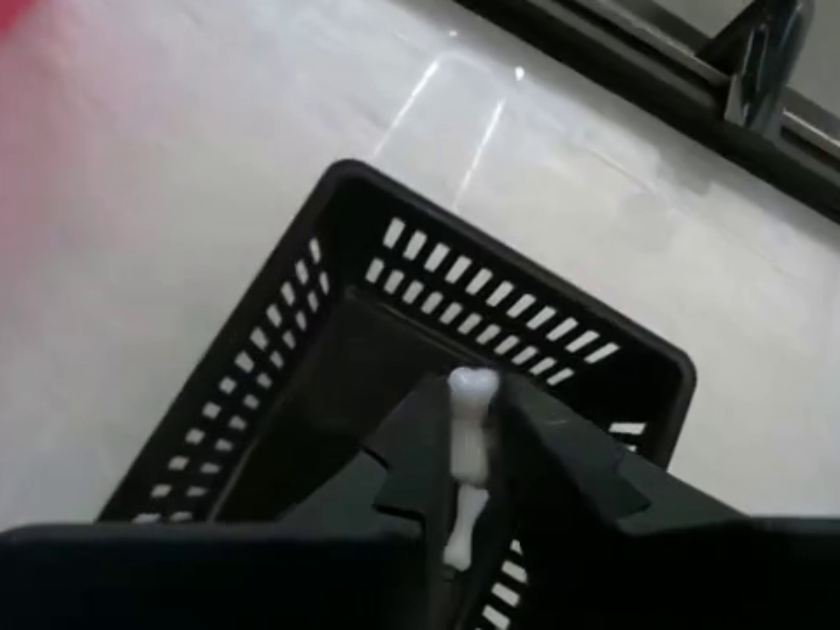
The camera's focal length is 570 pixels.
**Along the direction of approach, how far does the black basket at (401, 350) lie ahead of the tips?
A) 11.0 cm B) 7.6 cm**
B)

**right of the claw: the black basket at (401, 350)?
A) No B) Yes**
A)

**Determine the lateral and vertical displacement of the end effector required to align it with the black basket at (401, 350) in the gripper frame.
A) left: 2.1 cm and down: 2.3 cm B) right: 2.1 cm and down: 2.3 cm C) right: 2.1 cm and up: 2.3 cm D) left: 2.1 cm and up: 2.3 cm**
A)

